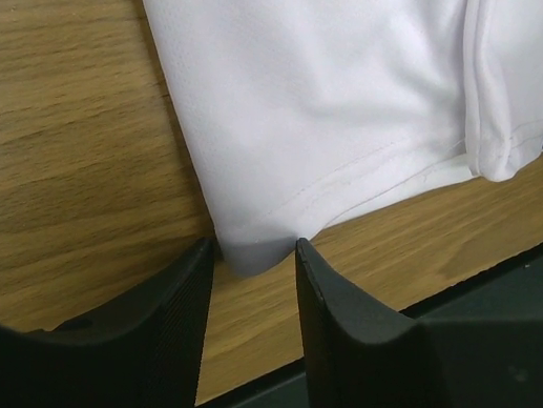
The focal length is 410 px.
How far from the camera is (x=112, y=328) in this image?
0.07m

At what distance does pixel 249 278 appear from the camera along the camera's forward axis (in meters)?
0.17

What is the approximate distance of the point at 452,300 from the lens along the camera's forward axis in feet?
0.79

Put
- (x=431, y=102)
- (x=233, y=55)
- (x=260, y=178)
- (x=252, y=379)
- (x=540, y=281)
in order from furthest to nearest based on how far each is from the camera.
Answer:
1. (x=540, y=281)
2. (x=252, y=379)
3. (x=431, y=102)
4. (x=260, y=178)
5. (x=233, y=55)

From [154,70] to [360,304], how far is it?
0.09 metres

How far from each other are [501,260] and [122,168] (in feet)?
0.75

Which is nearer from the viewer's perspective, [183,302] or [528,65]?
[183,302]

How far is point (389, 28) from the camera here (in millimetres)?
146

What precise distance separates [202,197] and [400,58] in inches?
3.53

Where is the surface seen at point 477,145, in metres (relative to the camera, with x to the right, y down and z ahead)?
(0.090, -0.025, 0.179)

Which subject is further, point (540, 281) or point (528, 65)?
point (540, 281)

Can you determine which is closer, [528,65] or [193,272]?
[193,272]

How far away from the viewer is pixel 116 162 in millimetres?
126

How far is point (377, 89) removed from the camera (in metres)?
0.15

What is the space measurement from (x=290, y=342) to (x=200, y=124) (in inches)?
4.49

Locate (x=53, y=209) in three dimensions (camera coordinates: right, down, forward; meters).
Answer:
(-0.066, 0.002, 0.123)

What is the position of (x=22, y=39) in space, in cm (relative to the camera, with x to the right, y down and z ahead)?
(-6.4, -4.2, 10.4)

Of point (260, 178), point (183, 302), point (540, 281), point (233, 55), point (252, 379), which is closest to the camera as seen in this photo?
point (183, 302)

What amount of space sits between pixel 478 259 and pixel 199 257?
182 millimetres

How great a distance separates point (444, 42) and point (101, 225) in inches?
5.65

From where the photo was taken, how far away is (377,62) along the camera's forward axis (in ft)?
0.49

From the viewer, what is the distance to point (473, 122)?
17.5 cm

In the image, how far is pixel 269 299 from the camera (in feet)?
0.58
